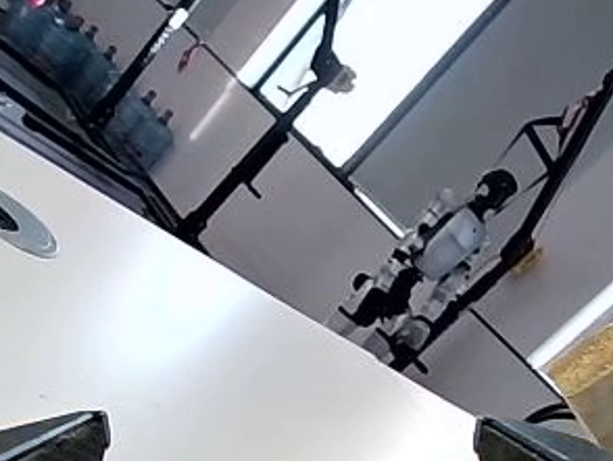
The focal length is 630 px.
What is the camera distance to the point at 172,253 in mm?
558

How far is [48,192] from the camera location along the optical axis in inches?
17.53

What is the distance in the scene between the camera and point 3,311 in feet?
0.927

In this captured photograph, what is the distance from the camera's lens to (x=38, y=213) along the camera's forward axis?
0.404m

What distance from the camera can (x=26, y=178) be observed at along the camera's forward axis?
436 mm

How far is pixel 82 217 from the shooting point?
458 mm

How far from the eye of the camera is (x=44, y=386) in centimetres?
25.5

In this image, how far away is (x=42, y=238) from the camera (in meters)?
0.379

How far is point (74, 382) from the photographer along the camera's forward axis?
0.275 metres
